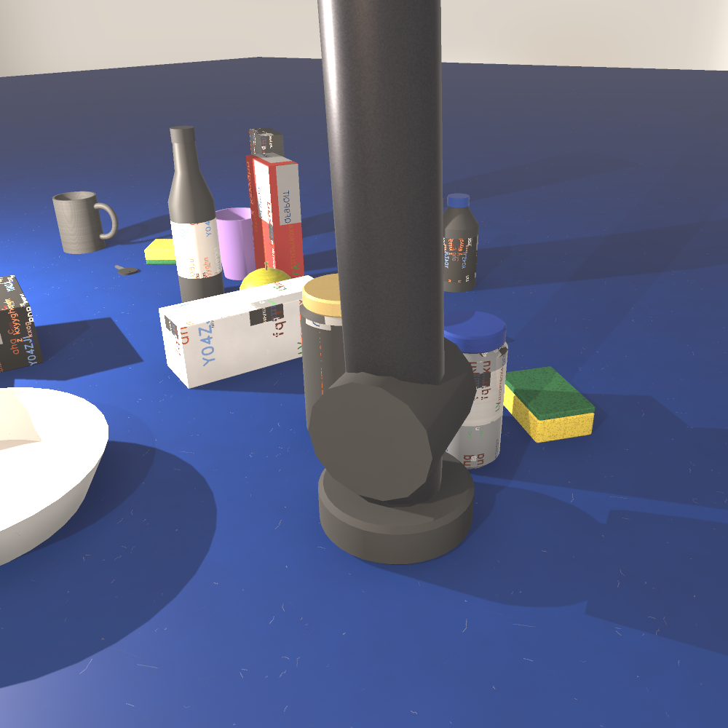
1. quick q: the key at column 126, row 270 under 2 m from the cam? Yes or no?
yes
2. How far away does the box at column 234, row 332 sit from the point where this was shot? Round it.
about 0.76 m
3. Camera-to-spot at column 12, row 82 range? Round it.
about 4.40 m
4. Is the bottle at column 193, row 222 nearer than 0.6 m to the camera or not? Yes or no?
no
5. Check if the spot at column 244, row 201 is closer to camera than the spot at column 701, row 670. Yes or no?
no
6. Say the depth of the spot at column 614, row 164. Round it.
about 1.80 m
